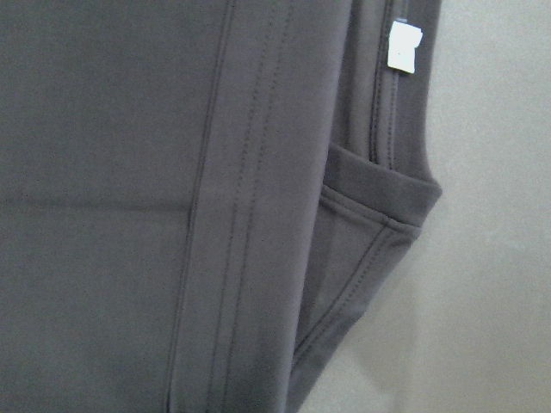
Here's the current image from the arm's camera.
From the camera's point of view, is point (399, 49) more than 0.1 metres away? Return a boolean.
True
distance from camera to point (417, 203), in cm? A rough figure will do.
~16 centimetres
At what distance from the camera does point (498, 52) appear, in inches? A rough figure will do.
~7 inches
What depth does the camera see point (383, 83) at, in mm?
~159 millimetres
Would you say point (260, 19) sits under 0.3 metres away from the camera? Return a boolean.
True
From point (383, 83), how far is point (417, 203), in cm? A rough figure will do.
~5 centimetres
